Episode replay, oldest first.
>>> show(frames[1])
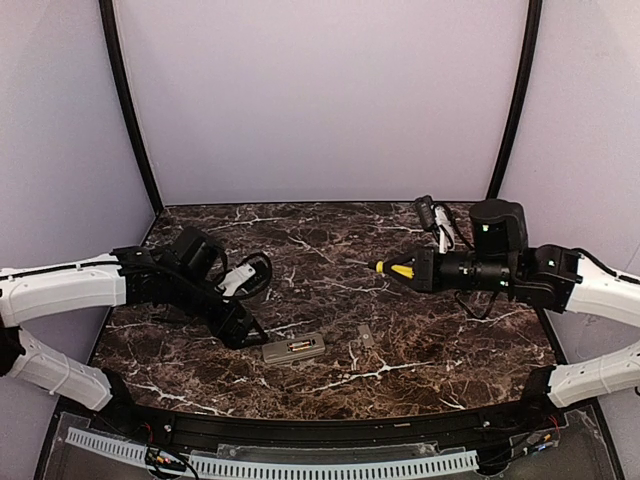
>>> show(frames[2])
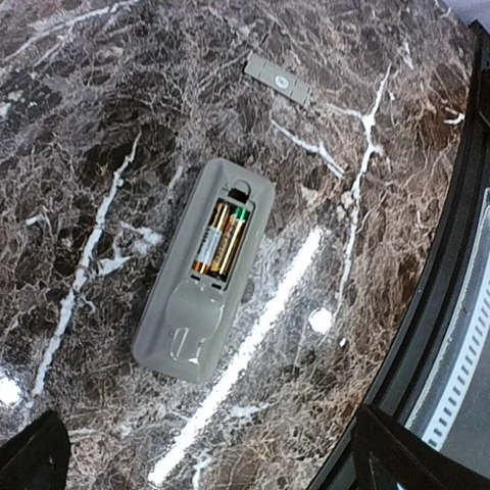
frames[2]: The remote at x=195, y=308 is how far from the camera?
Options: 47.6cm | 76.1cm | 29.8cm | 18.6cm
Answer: 18.6cm
